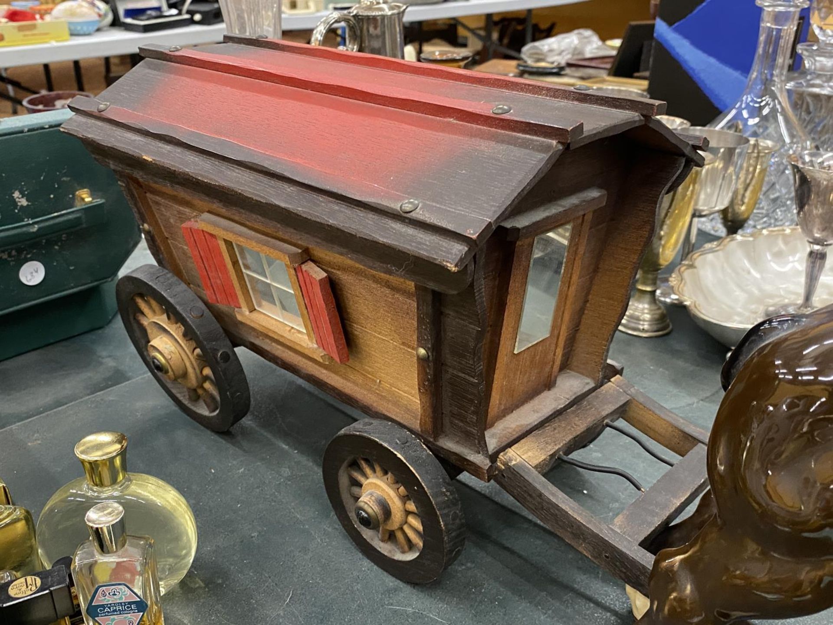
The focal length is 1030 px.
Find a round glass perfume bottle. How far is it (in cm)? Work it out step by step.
Position in the image: (132, 497)
Edge pixels: (64, 487), (196, 538)
Span in pixels = √((196 - 64)² + (538 - 487)²) = 142 px
Real span ≈ 8.3 cm
Distance = focal length · real span / span in pixels = 1030 · 8.3 / 142 = 60.2 cm
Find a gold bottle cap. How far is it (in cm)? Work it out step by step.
Position in the image: (103, 458)
Edge pixels: (98, 432), (109, 485)
Span in pixels = √((109 - 98)² + (485 - 432)²) = 54 px
Real span ≈ 3.0 cm
Distance = focal length · real span / span in pixels = 1030 · 3.0 / 54 = 57.2 cm
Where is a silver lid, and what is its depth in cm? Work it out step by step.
Position in the image: (106, 527)
Edge pixels: (102, 503), (113, 552)
Span in pixels = √((113 - 102)² + (552 - 503)²) = 50 px
Real span ≈ 2.5 cm
Distance = focal length · real span / span in pixels = 1030 · 2.5 / 50 = 51.5 cm
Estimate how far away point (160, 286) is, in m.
0.720
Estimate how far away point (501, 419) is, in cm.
64.0
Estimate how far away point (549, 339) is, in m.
0.635
